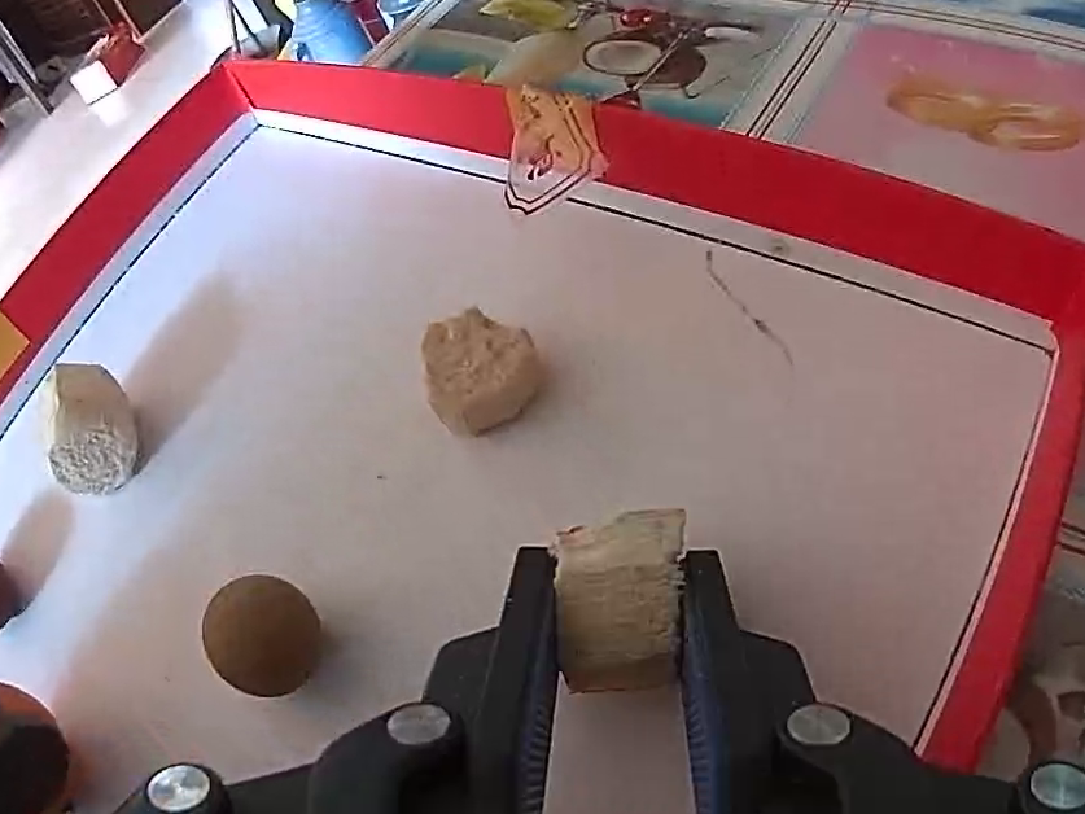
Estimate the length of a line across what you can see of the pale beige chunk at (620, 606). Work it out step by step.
Actual span ≈ 2.7 cm
Endpoints: (620, 513), (620, 691)
Span in the image = 691 − 513 = 178 px
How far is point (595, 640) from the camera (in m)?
0.109
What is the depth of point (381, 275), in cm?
18.7
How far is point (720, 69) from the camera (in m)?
0.220
